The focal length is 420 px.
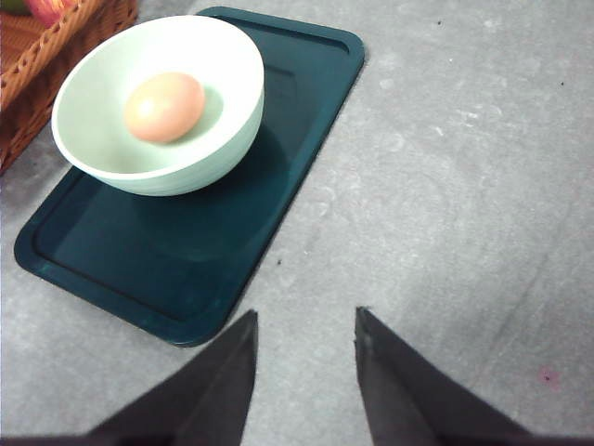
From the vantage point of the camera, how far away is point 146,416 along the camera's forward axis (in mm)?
72

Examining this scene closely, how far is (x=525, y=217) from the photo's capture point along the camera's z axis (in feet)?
0.845

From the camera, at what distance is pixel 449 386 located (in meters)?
0.082

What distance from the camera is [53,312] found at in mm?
266

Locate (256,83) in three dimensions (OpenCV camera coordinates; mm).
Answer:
(-29, -84, 256)

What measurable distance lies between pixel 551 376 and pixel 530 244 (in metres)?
0.074

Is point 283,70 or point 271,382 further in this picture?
point 283,70

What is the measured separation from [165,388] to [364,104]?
0.272 metres

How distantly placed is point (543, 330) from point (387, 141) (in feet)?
0.496

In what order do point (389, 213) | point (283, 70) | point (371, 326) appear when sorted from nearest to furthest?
1. point (371, 326)
2. point (389, 213)
3. point (283, 70)

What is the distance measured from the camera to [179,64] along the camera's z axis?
0.997 feet

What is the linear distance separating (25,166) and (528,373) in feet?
1.212

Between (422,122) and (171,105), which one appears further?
(422,122)

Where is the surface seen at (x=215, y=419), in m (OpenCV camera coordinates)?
(-0.017, 0.038, 0.082)

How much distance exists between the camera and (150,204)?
0.961 ft

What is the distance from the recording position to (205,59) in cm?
30.0

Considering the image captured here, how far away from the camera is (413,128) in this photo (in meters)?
0.299

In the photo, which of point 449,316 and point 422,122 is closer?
point 449,316

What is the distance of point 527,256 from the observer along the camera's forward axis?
0.246 metres

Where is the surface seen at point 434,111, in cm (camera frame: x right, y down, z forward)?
(9.3, -7.9, 30.3)

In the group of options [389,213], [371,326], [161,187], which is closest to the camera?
[371,326]

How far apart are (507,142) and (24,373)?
337 millimetres

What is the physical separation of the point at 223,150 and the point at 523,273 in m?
0.186
